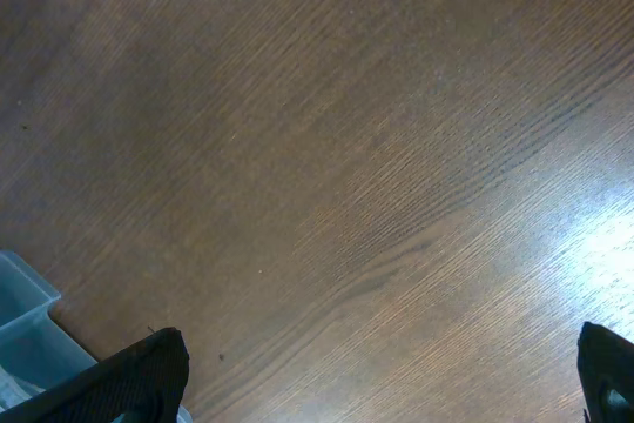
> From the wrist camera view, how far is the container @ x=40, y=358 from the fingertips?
0.390 m
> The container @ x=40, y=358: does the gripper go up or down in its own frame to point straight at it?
down
